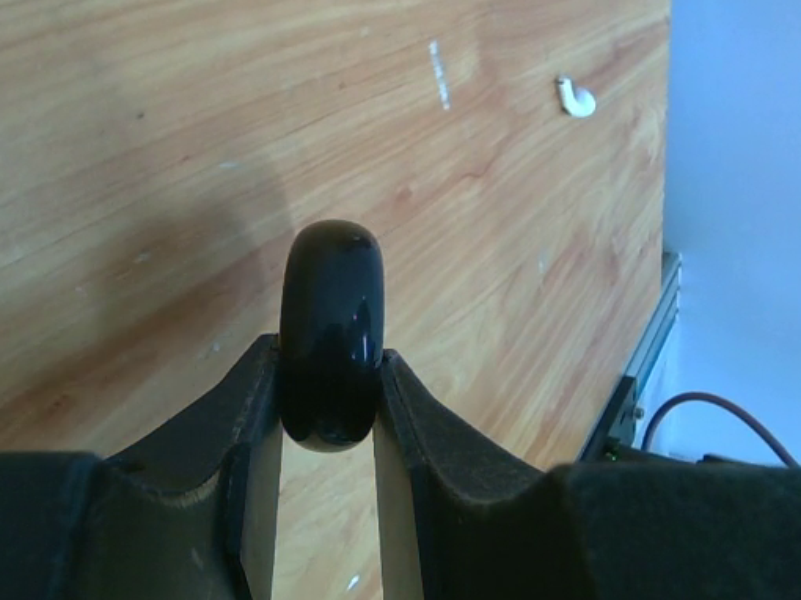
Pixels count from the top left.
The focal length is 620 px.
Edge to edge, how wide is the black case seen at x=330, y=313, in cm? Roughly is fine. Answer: 2 cm
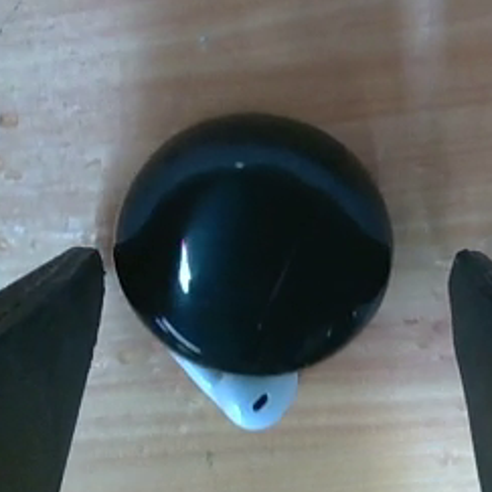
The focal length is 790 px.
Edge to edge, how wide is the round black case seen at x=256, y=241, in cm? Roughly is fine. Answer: 5 cm
